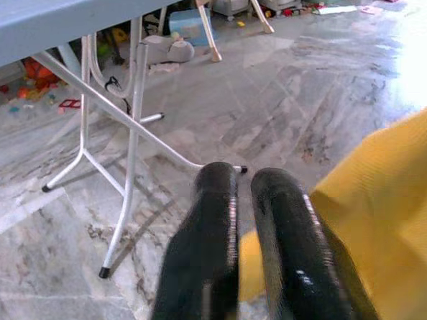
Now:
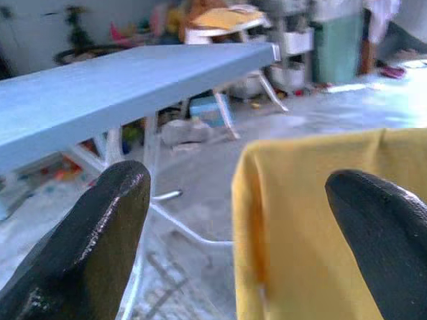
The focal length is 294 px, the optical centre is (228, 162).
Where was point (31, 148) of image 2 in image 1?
[1, 46]
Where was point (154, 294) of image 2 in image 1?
[142, 215]
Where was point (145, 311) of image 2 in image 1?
[134, 230]
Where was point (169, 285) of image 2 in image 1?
[156, 206]
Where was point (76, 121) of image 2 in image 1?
[54, 14]
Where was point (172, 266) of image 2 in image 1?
[158, 189]
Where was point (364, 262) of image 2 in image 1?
on the gripper
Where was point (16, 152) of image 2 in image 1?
out of view
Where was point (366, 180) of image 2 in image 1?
on the gripper
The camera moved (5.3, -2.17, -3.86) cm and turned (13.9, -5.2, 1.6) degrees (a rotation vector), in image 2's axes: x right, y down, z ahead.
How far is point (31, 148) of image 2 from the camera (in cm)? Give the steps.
In image 1: (1, 46)
Lens distortion: small
Corrected for the turn = (1, 46) rotated by (-13.9, 5.2, -1.6) degrees = (50, 132)
Shift in x = 50 − 31 = 19 px
Pixels from centre = 50 − 228 = -178 px
Depth = (focal length × move right − pixels from centre × move ahead) ÷ shift = (294 × 5.3 − (-178) × (-3.86)) ÷ 19 = (1558.2 − 687.08) ÷ 19 = 871.12 ÷ 19 = 45.8 cm
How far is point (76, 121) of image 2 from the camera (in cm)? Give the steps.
In image 1: (54, 14)
Lens distortion: small
Corrected for the turn = (54, 14) rotated by (-13.9, 5.2, -1.6) degrees = (98, 103)
Shift in x = 98 − 76 = 22 px
Pixels from centre = 98 − 228 = -130 px
Depth = (focal length × move right − pixels from centre × move ahead) ÷ shift = (294 × 5.3 − (-130) × (-3.86)) ÷ 22 = (1558.2 − 501.8) ÷ 22 = 1056.4 ÷ 22 = 48.0 cm
